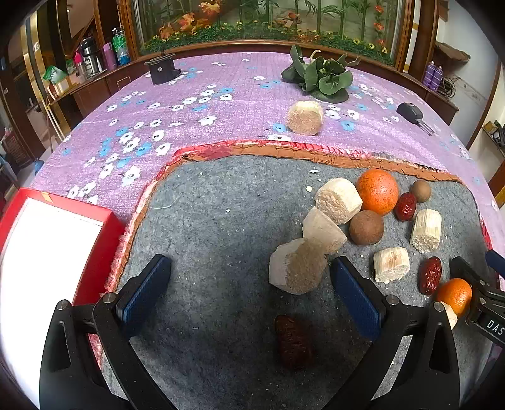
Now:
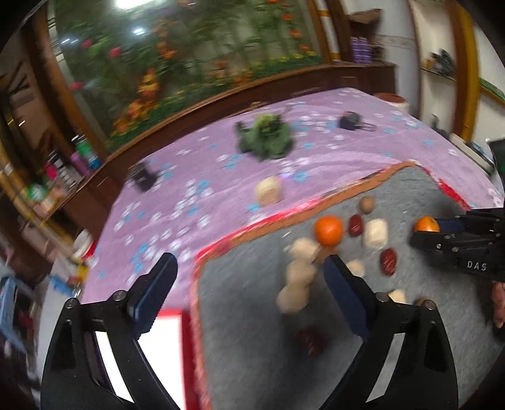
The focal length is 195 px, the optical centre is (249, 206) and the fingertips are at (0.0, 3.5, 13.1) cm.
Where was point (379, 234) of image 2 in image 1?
[435, 232]
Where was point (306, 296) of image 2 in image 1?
[320, 272]
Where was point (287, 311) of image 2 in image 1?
[282, 284]
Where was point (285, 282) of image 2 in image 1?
[295, 233]
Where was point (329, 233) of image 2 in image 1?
[380, 193]
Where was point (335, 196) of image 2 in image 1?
[386, 162]
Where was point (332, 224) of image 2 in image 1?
[386, 184]
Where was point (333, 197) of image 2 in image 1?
[383, 161]
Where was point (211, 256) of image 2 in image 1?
[194, 157]
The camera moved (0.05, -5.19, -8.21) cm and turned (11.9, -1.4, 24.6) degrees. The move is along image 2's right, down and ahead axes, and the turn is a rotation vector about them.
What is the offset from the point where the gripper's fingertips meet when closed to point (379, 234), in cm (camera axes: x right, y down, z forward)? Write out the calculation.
In image 1: (435, 232)
Lens distortion: too large to triangulate
Estimated depth ≈ 17.1 cm
Right of the camera ≈ 13.7 cm
Down from the camera ≈ 3.0 cm
From the fingertips = (right, down, depth) - fingertips = (13.7, 3.0, 17.1) - (0.0, 3.5, 13.1) = (13.7, -0.5, 4.0) cm
Would closing now pinch that exact spot? no
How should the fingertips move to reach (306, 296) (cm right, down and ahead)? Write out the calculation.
In image 1: (320, 272)
Lens distortion: significant, but it mostly cancels in the depth
With the camera's turn undone = (320, 272) rotated by (-11.9, 1.4, -24.6) degrees = (363, 279)
Parallax in x = 363 - 306 = 57 px
Pixels from centre = 363 - 249 = 114 px
Depth = (focal length * move right - pixels from centre * move ahead) / parallax = (195 * 0.05 - 114 * (-8.21)) / 57 = (9.75 - (-935.94)) / 57 = 945.69 / 57 = 16.6 cm
Right of the camera ≈ 5.4 cm
Down from the camera ≈ 8.6 cm
From the fingertips = (right, down, depth) - fingertips = (5.4, 8.6, 16.6) - (0.0, 3.5, 13.1) = (5.4, 5.1, 3.5) cm
Would closing now pinch that exact spot? no
